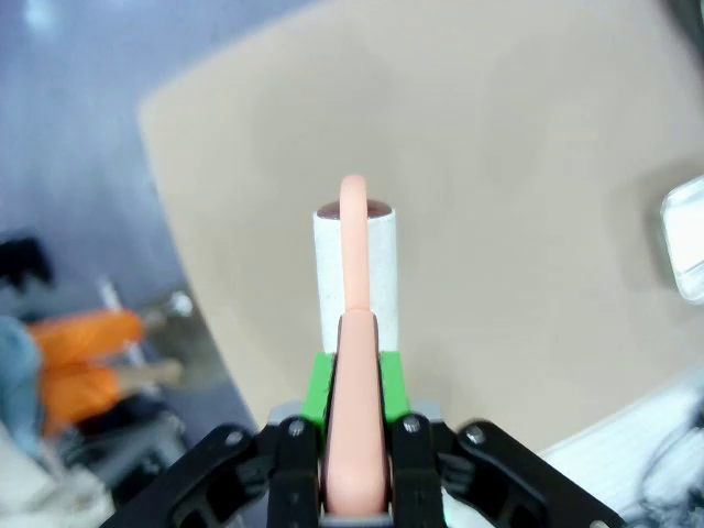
I'd like the distance from the camera to pixel (x=103, y=213). I need it in centimeters.
Answer:
It's roughly 133.8 cm from the lens.
Which of the two, pixel (x=196, y=475) or pixel (x=422, y=295), is further from the camera?
Answer:
Farther: pixel (x=422, y=295)
Could you tell me how far apart pixel (x=196, y=475) and the bare table at (x=495, y=165) really are, in centimeters?
Answer:
Close to 40.1 cm.
